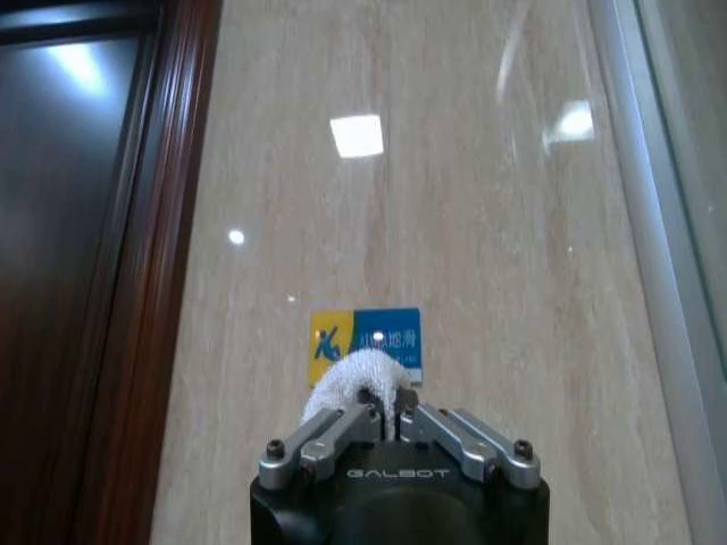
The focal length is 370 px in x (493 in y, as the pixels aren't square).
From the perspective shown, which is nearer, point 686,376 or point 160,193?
point 686,376

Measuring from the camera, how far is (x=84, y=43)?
69.6cm

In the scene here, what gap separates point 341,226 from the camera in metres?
0.416

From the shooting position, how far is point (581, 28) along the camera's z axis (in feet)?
1.440

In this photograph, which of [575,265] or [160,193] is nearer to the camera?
[575,265]

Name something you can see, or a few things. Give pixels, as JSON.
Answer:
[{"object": "towel", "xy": [361, 380]}]

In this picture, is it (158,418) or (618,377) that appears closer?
(618,377)

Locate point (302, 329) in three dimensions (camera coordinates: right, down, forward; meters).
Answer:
(-0.070, 0.041, 0.392)

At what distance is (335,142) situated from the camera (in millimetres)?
446

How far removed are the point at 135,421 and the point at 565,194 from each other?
48.6 cm

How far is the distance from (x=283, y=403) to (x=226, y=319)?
0.100 metres

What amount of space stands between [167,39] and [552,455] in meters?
0.763

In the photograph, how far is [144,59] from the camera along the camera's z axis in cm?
65.9

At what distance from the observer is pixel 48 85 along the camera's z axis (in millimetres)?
683

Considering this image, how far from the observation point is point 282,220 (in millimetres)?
430

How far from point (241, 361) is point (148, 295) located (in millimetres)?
128

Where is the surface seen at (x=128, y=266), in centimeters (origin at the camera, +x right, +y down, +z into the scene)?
(-36.5, -1.3, 55.4)

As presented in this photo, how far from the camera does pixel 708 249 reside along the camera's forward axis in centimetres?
33.2
